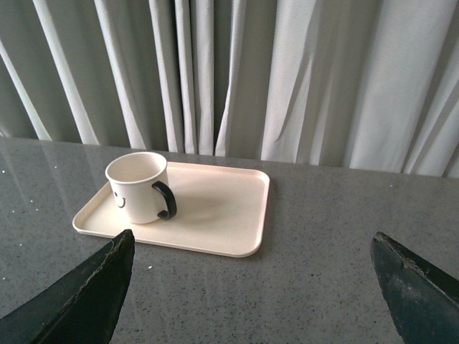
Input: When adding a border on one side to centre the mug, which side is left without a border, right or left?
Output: right
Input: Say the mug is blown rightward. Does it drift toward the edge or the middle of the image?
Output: the middle
